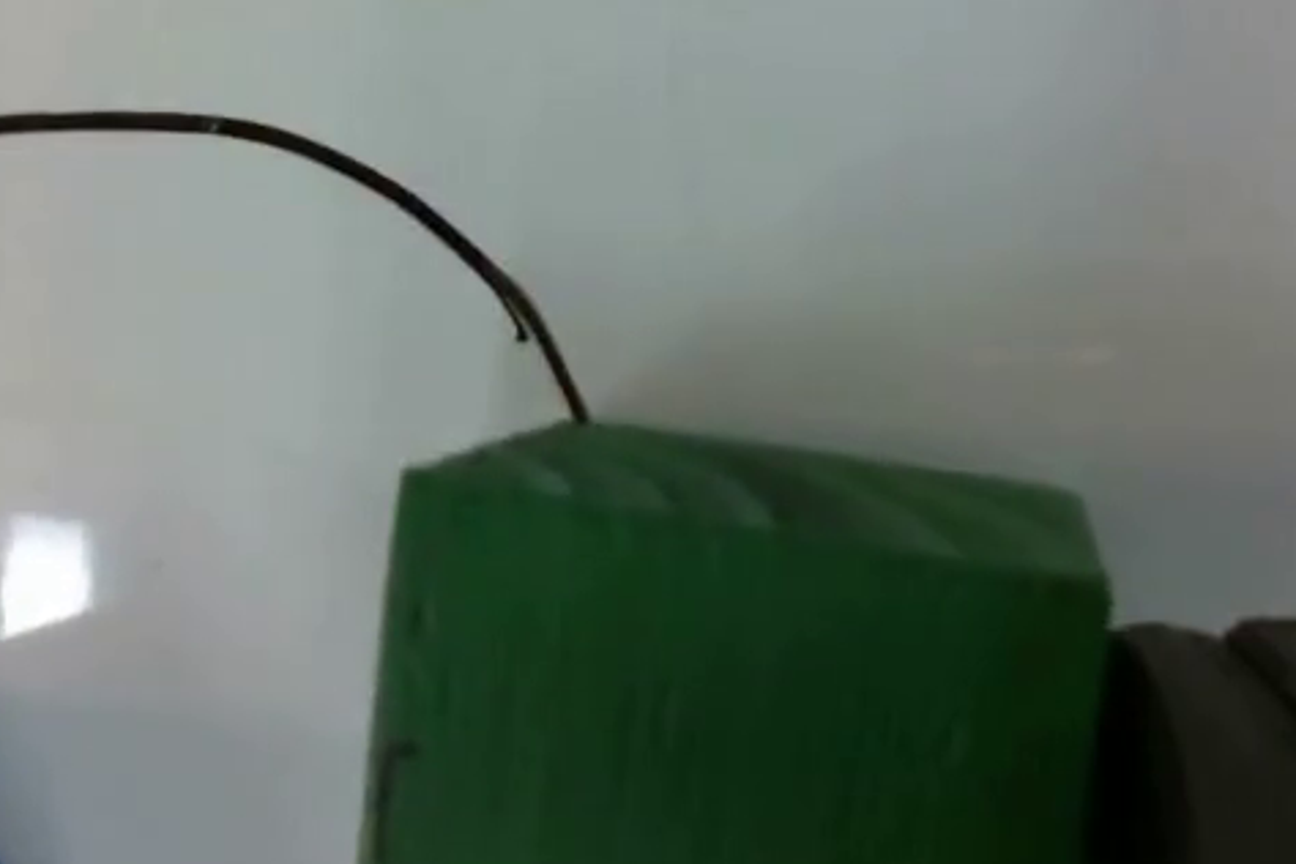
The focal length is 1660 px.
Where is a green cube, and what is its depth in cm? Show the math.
Location: (693, 671)
Endpoints: (381, 664), (1100, 664)
Size in pixels = 1100 - 381 = 719 px
Physical size ≈ 4.8 cm
Distance from the camera = focal length · physical size / size in pixels = 1660 · 4.8 / 719 = 11.1 cm
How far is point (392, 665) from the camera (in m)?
0.12
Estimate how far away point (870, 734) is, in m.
0.11
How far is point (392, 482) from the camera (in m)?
0.17
